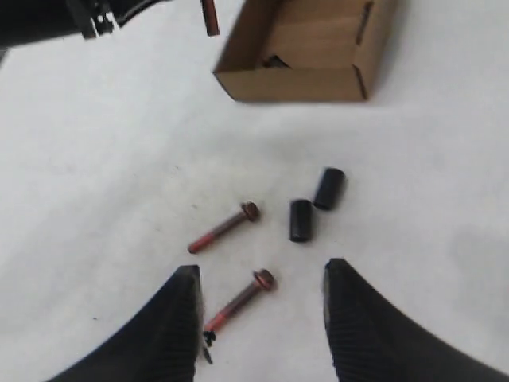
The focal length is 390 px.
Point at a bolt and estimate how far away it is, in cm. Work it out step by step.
Location: (250, 212)
Opposite edges: (189, 245), (257, 207)
Apparent size = sqrt((257 - 189)^2 + (245 - 207)^2) = 78 px
True size ≈ 7.1 cm
Distance = focal length * true size / apparent size = 390 * 7.1 / 78 = 35.5 cm
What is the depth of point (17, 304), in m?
0.410
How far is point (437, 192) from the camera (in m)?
0.293
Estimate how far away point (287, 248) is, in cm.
32.2
